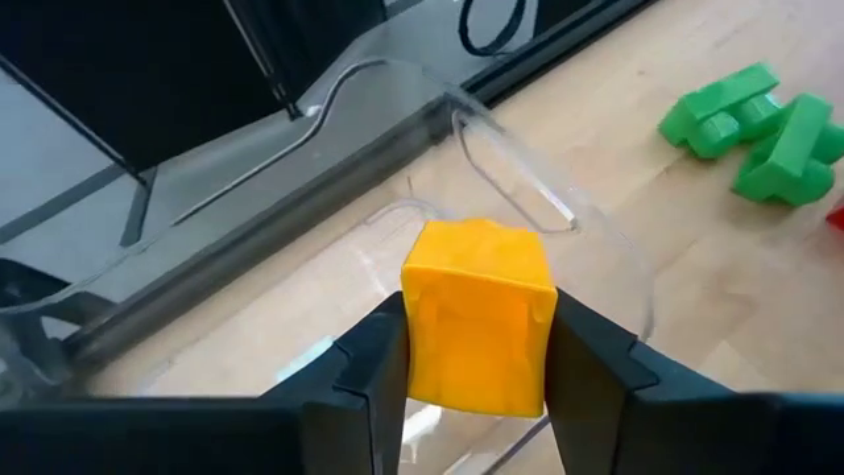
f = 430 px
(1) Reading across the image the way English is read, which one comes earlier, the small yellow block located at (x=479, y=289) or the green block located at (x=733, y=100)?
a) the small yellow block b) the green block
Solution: a
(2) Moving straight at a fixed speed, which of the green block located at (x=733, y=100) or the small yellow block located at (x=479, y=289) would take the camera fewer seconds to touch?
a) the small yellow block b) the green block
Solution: a
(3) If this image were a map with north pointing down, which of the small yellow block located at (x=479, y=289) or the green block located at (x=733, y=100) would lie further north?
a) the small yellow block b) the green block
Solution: a
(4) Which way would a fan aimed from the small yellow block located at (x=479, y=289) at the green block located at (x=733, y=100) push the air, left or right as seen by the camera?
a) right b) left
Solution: a
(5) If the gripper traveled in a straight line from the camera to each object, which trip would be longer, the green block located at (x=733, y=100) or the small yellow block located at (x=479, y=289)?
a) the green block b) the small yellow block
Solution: a
